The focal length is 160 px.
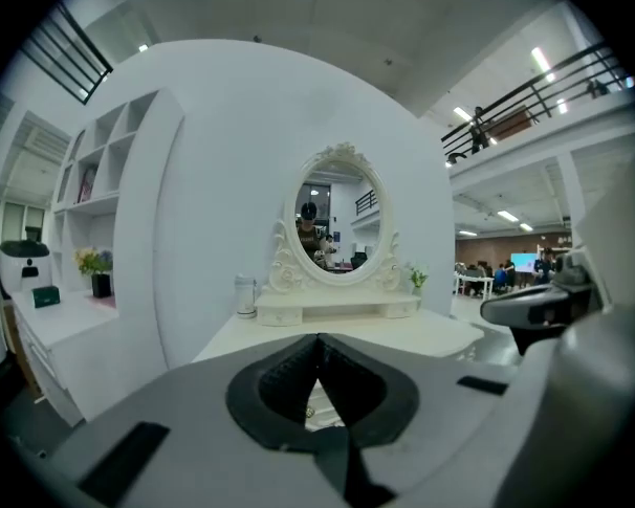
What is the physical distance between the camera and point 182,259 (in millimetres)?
627

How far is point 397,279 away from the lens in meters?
0.773

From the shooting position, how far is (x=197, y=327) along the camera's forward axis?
0.632 meters

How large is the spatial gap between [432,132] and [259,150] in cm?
135.0

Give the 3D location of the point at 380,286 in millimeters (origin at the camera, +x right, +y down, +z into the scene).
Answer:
(323, 166, 763)

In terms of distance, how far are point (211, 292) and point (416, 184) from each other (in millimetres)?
1297

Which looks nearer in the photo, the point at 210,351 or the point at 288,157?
the point at 210,351

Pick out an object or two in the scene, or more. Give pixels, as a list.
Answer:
- oval mirror (337, 212)

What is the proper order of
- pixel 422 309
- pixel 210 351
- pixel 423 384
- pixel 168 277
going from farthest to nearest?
pixel 422 309 → pixel 168 277 → pixel 210 351 → pixel 423 384

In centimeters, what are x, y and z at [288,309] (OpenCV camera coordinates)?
(-10.8, 20.9, 56.6)

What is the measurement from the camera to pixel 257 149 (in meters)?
0.683

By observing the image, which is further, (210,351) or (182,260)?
(182,260)

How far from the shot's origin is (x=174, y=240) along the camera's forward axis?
2.028 ft

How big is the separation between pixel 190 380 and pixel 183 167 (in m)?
1.020

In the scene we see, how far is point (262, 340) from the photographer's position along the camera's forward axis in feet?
1.482

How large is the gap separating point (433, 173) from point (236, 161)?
1.242 meters

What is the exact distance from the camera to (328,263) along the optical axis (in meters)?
0.747

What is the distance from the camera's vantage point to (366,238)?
800mm
